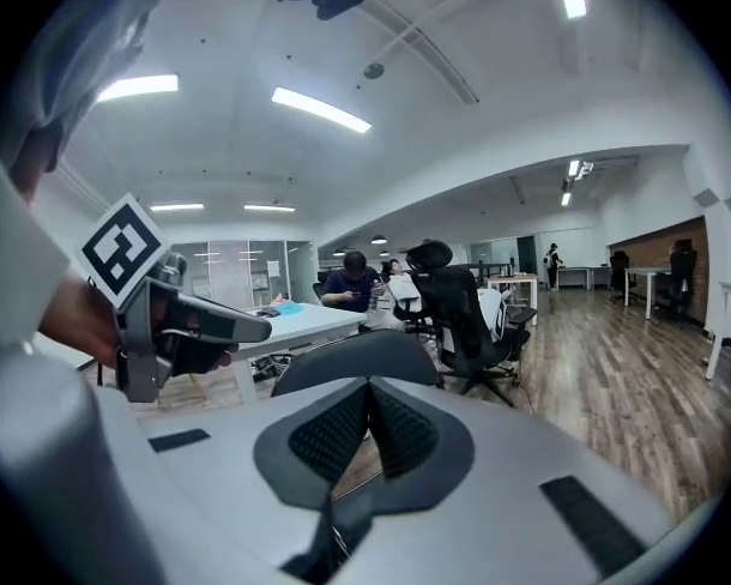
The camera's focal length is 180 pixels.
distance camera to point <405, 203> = 3.11m.
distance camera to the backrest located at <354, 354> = 0.43m.
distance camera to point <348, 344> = 0.43m.
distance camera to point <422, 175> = 2.72m.
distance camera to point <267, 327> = 0.17m.
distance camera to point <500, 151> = 1.70m.
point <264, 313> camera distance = 0.99m.
